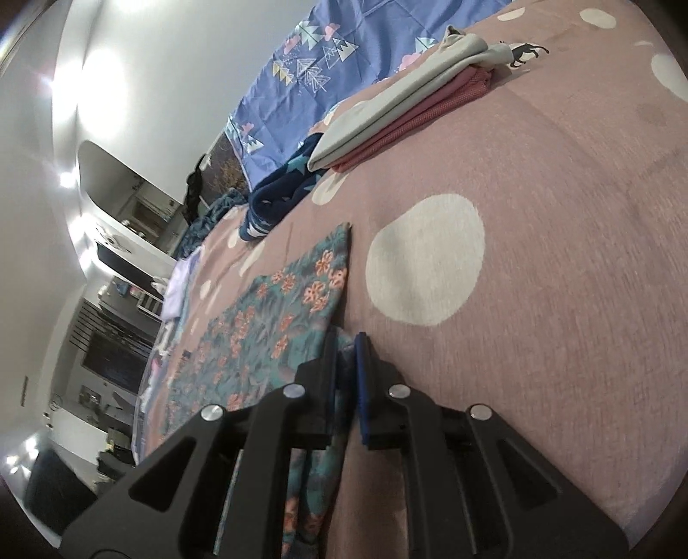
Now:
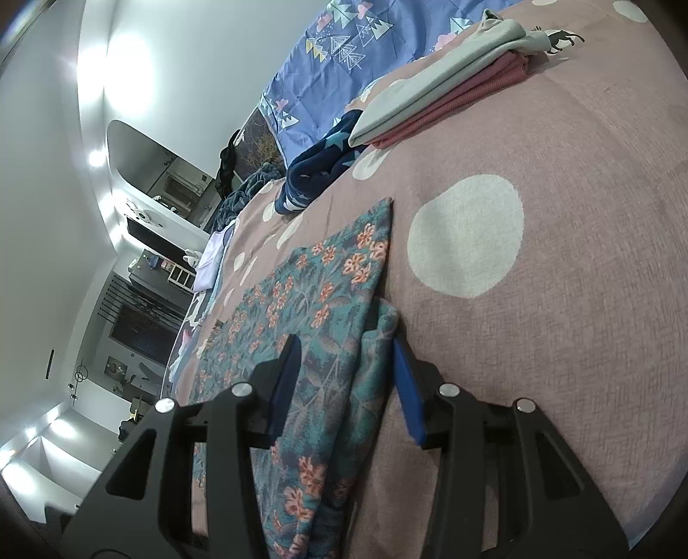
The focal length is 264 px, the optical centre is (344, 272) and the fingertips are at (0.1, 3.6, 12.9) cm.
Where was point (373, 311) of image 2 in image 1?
[330, 341]
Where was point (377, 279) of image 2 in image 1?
[334, 307]
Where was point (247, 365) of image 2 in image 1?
[212, 396]
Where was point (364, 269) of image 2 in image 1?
[323, 298]
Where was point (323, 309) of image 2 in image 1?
[282, 339]
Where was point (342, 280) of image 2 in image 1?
[302, 309]
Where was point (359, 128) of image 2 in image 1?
[318, 152]
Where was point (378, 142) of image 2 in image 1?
[337, 165]
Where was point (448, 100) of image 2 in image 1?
[407, 120]
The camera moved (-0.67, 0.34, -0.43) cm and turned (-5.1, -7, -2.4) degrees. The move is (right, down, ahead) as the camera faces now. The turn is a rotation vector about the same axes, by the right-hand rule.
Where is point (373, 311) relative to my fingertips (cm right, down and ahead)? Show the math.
Same point in image 1: (330, 341)
Lens distortion: small
Without the rotation = (330, 341) rotated by (5.1, 7, 2.4) degrees = (360, 316)
Shift in x = 360 − 373 = -13 px
Pixels from centre = 360 − 344 = 16 px
Depth = (focal length × move right − pixels from centre × move ahead) / shift = (264 × (-0.67) − 16 × (-0.43)) / (-13) = (-176.88 − (-6.88)) / (-13) = -170 / (-13) = 13.1 cm
Right of the camera = (x − centre x) × depth / focal length = (373 − 344) × 13.1 / 264 = 1.4 cm
Down from the camera = (y − centre y) × depth / focal length = (311 − 272) × 13.1 / 264 = 1.9 cm
From the fingertips = (right, down, depth) − fingertips = (1.4, 1.9, 13.1) − (0.1, 3.6, 12.9) = (1.3, -1.7, 0.2) cm
Between the fingers? maybe
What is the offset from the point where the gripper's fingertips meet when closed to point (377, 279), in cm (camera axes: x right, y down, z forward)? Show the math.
Same point in image 1: (334, 307)
Lens distortion: small
Without the rotation = (334, 307) rotated by (5.1, 7, 2.4) degrees = (365, 284)
Shift in x = 365 − 377 = -12 px
Pixels from centre = 365 − 344 = 21 px
Depth = (focal length × move right − pixels from centre × move ahead) / shift = (264 × (-0.67) − 21 × (-0.43)) / (-12) = (-176.88 − (-9.03)) / (-12) = -167.85 / (-12) = 14.0 cm
Right of the camera = (x − centre x) × depth / focal length = (377 − 344) × 14.0 / 264 = 1.8 cm
Down from the camera = (y − centre y) × depth / focal length = (279 − 272) × 14.0 / 264 = 0.4 cm
From the fingertips = (right, down, depth) − fingertips = (1.8, 0.4, 14.0) − (0.1, 3.6, 12.9) = (1.7, -3.2, 1.1) cm
Between the fingers? no
